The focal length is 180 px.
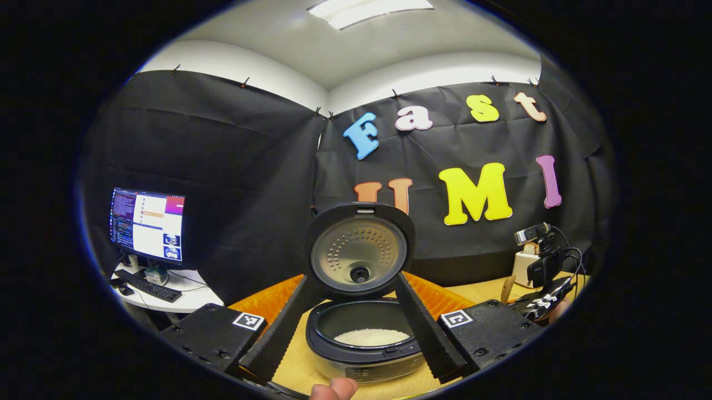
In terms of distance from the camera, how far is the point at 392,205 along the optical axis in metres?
0.82

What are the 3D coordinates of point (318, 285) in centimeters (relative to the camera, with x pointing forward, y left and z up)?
(31.2, 7.2, -19.1)

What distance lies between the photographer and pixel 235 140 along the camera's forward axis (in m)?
0.68

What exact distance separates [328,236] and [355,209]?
75 mm

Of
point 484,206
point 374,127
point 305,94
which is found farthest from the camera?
point 305,94

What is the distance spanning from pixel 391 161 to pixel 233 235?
896 mm

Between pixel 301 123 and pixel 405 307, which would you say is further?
pixel 301 123

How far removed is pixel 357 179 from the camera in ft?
3.13

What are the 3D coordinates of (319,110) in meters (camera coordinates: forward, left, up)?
(1.105, 0.256, 0.753)

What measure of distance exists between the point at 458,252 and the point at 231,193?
106.6cm

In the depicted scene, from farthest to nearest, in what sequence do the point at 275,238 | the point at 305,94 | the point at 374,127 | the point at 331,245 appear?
the point at 305,94 → the point at 374,127 → the point at 275,238 → the point at 331,245

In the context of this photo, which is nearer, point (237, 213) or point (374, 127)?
point (237, 213)

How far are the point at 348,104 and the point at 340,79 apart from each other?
1.759ft

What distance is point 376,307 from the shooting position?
301 mm

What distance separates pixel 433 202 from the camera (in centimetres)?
72.4

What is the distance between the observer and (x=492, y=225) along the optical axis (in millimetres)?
565

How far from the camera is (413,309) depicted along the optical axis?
0.09m

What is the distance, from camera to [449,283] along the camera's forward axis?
2.066 feet

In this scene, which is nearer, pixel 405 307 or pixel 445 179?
pixel 405 307

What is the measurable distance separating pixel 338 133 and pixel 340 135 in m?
0.02

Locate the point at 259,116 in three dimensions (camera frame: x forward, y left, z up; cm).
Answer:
(77.0, 52.5, 53.3)

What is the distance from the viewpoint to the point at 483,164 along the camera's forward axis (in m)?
0.61

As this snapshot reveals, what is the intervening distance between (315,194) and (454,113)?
3.072 feet
